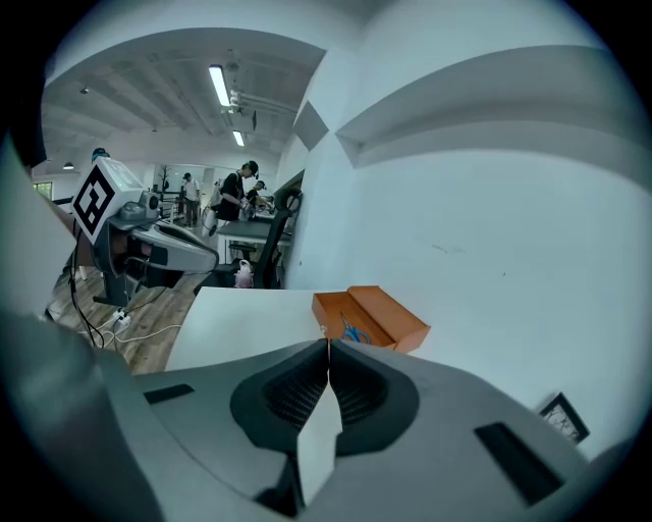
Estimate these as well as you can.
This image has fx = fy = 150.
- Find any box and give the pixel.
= (372, 318)
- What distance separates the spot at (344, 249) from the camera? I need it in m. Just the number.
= 0.867
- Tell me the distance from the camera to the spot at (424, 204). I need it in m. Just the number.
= 0.432
